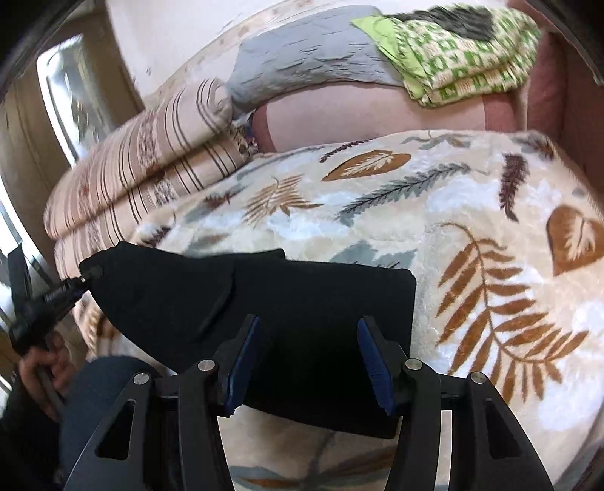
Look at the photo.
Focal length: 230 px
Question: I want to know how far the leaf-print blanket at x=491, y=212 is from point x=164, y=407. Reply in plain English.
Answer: approx 30.5cm

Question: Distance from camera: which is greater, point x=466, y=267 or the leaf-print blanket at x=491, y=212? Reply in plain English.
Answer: Farther: the leaf-print blanket at x=491, y=212

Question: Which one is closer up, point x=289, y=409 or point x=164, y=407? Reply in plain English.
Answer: Point x=164, y=407 is in front.

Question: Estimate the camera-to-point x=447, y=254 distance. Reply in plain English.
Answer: Looks like 17.0cm.

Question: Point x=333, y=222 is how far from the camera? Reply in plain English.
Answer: I'd say 28.3cm.

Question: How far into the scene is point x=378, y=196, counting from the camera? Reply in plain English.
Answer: Close to 30.2cm.

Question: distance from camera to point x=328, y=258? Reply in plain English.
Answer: The camera is 24.4cm from point x=328, y=258.

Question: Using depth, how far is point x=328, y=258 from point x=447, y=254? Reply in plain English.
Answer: My estimate is 12.1cm.

